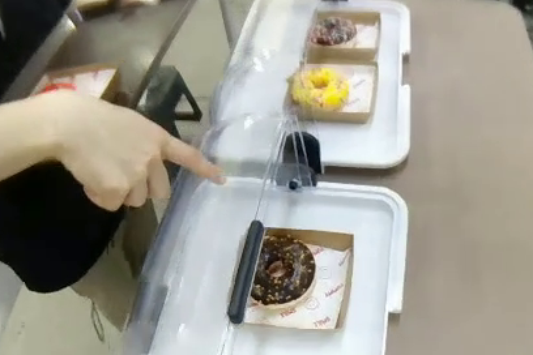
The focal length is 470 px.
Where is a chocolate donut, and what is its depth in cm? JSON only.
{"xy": [284, 276], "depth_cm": 56.7}
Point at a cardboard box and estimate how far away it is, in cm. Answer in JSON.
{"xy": [359, 50], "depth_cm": 78.9}
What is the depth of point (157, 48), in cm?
56.6
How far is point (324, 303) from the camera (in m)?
0.574
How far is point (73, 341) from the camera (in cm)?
147.8
